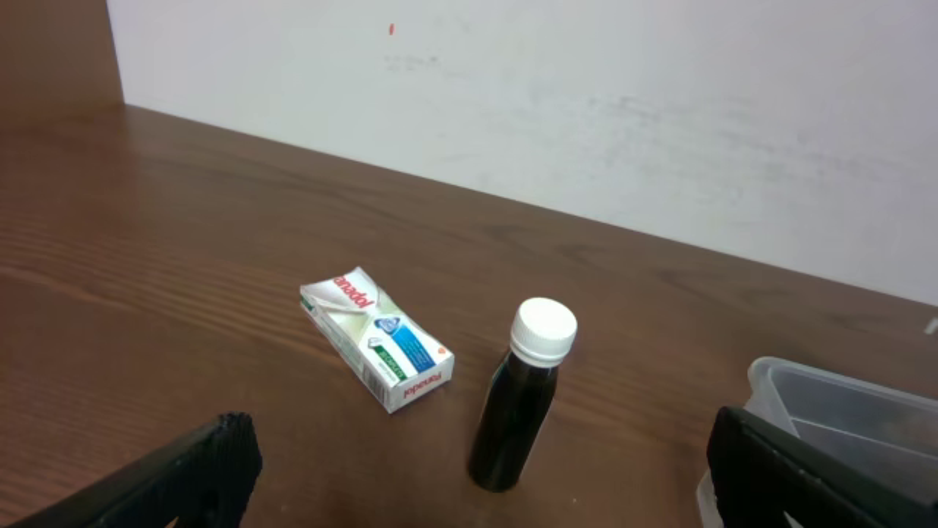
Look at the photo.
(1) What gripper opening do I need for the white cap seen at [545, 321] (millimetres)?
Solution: 28
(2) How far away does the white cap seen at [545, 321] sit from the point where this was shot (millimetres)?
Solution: 222
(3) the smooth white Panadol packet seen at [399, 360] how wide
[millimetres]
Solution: 49
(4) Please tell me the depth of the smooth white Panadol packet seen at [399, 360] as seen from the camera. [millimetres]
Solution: 295
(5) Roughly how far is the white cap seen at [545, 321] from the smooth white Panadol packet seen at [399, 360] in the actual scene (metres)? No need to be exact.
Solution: 0.11
